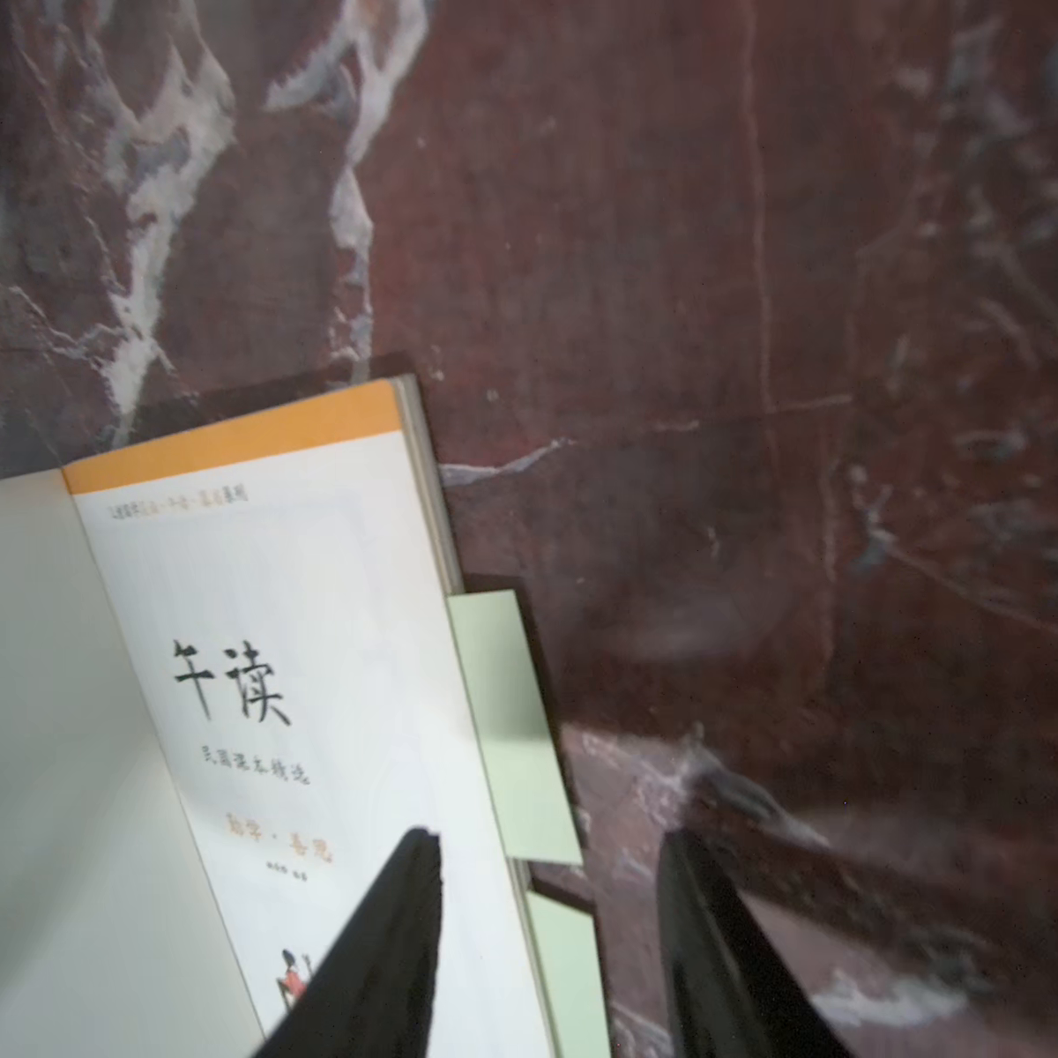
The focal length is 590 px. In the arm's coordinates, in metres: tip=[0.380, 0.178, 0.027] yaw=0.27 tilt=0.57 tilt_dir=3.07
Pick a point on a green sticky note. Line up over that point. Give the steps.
Green sticky note: at (528, 795)
Where the gripper would land: (593, 799)
Gap right in the image ≈ -0.014 m
Gap up in the image ≈ -0.005 m
Image right, in the arm's axes = (cos(yaw), sin(yaw)) = (cos(0.27), sin(0.27)) = (0.964, 0.267)
Image up, in the arm's axes = (-sin(yaw), cos(yaw)) = (-0.267, 0.964)
Move = gap right × image right + gap up × image up = -0.014 × (0.964, 0.267) + (-0.005) × (-0.267, 0.964) = (-0.012, -0.009) m
New position = tip + move = (0.380, 0.178) + (-0.012, -0.009) = (0.368, 0.169) m
Distance to move = √((-0.012)² + (-0.009)²) = 0.015 m
Lined up before moving (within 0.02 m)? 0.015 < 0.02, so yes
